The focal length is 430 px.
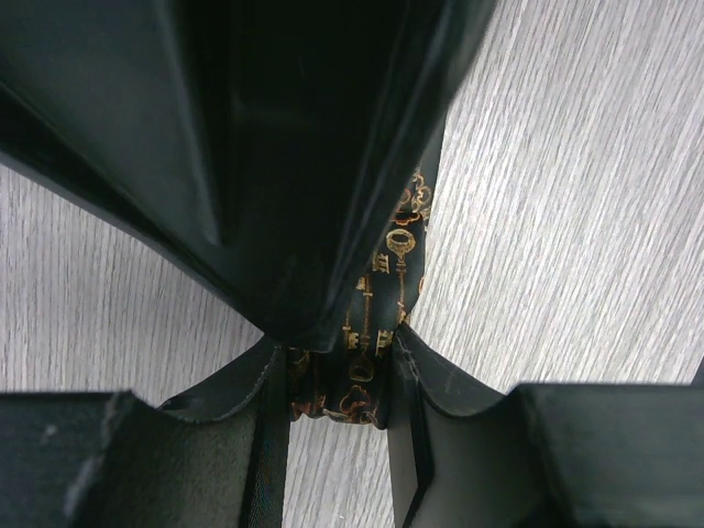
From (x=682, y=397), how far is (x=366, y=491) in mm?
164

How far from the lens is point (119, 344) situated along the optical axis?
152 millimetres

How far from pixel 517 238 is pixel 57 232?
0.15 m

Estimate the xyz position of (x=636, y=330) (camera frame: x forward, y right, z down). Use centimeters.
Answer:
(16.6, 11.0, 2.5)

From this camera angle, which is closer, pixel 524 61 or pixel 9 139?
pixel 9 139

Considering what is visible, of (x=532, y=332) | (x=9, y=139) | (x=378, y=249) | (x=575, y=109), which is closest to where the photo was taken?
(x=9, y=139)

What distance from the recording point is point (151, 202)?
0.213ft

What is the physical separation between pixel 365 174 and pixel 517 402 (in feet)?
0.11

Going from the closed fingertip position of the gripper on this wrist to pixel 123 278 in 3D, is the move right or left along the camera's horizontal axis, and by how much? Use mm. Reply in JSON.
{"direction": "left", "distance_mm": 74}

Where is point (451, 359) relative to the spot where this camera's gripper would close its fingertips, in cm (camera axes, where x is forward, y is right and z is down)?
(1.3, 4.0, 1.7)

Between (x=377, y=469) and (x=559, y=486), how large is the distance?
0.515 ft

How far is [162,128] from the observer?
0.180ft

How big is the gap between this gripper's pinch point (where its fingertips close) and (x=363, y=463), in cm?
6.5

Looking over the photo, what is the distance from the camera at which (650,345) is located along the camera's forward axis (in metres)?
0.17

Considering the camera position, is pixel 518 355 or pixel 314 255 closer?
pixel 314 255

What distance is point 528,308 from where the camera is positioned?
0.524 ft

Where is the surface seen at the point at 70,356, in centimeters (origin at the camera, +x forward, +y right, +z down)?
(15.1, -10.0, 3.2)

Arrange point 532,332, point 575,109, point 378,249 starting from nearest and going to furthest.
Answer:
point 378,249
point 575,109
point 532,332

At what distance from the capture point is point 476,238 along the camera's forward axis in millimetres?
151

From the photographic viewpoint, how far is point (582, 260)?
6.15 inches

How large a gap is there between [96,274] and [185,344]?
0.04 m

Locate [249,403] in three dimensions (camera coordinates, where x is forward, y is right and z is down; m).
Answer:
(0.073, -0.018, 0.023)

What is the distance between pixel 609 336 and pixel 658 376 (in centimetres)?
3.0

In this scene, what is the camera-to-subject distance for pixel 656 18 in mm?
136

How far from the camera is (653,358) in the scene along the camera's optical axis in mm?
169

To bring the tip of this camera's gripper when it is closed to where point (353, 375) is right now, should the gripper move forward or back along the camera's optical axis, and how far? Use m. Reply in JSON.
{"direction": "back", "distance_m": 0.026}

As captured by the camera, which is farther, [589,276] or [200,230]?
[589,276]
